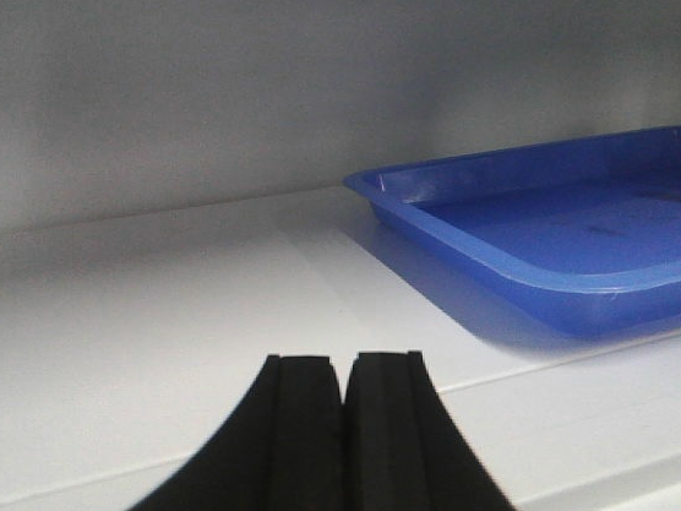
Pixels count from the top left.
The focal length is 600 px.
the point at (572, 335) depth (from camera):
23.8 centimeters
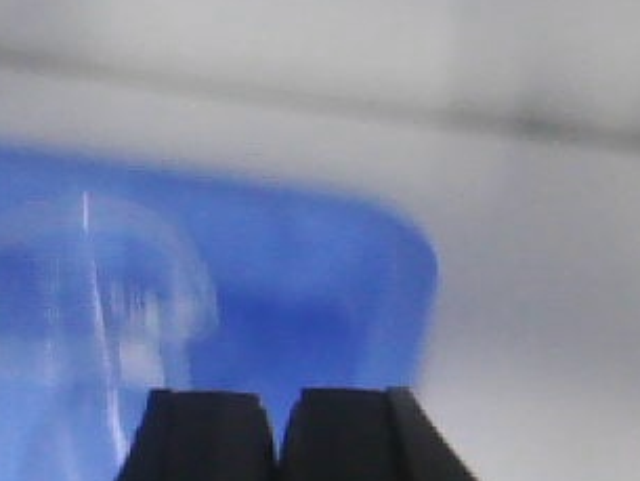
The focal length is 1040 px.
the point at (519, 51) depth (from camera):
41.9 centimeters
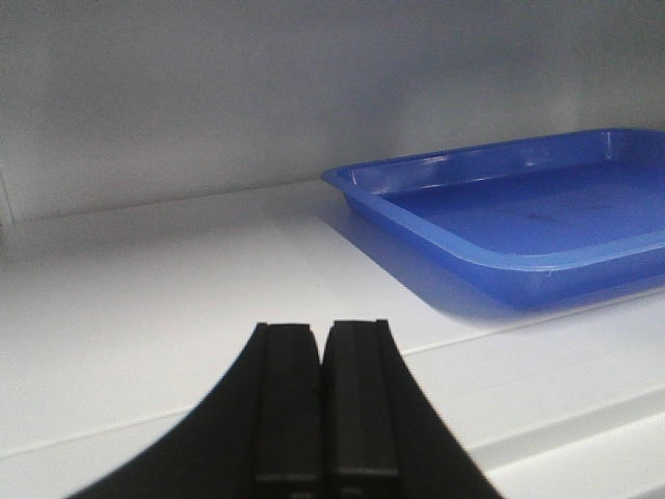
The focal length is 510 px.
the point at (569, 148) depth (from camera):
50.4 centimeters
